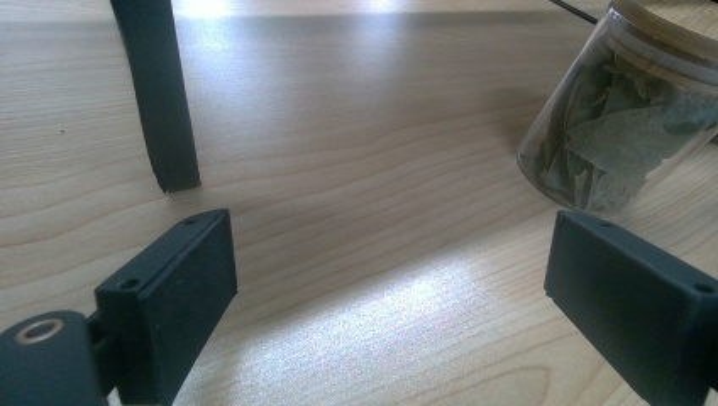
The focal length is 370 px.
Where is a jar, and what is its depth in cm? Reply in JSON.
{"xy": [627, 119], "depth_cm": 14.6}
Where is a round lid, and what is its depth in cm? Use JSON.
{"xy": [679, 21], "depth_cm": 12.4}
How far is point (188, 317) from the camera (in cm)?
6.4
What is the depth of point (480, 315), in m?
0.131
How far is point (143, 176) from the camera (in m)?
0.144
